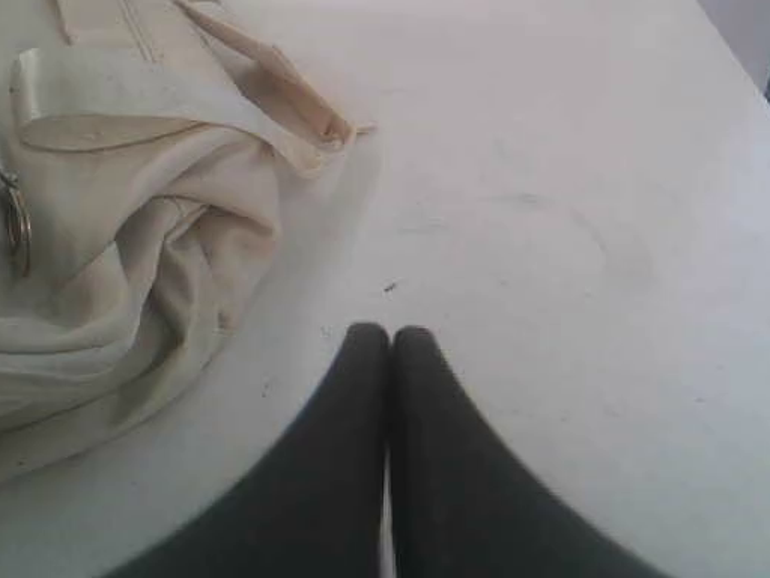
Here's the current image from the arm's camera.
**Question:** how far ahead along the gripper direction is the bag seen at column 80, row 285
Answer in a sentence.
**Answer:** Counting only the direction the gripper points, the bag seen at column 80, row 285 is ahead of the jaw tips by 4.6 in.

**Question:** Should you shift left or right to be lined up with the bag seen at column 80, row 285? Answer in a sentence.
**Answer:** Horizontally, the bag seen at column 80, row 285 is offset from the gripper to the left.

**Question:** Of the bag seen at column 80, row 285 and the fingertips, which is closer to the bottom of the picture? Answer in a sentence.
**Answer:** The fingertips are nearer the bottom of the picture than the bag seen at column 80, row 285.

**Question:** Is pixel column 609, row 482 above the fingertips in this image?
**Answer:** No.

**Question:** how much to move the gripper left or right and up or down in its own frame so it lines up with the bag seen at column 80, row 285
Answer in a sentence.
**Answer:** The in-plane displacement from the gripper axis to the bag seen at column 80, row 285 amounts to 3.9 in to the left and 1.7 in down.

